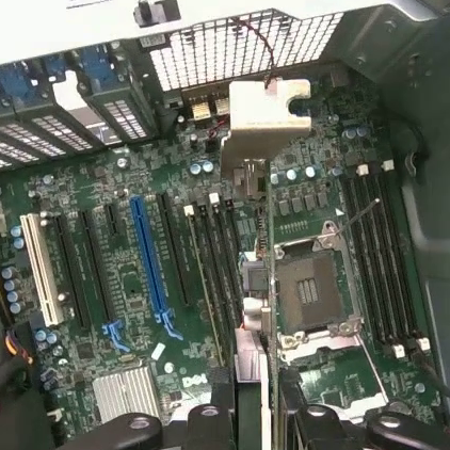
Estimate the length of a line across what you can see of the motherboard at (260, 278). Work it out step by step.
Real size ≈ 30.5 cm
Opposite edges: (34, 336), (410, 241)
Size in the image = √((410 - 34)² + (336 - 241)²) = 388 px
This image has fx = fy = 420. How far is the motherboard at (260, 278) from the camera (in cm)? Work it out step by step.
Depth = focal length × real size / size in the image = 420 × 30.5 / 388 = 33.0 cm
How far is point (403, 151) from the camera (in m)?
0.324
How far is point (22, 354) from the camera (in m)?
0.279
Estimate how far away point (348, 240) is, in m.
0.336
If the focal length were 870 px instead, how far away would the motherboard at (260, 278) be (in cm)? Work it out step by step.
Depth = focal length × real size / size in the image = 870 × 30.5 / 388 = 68.4 cm
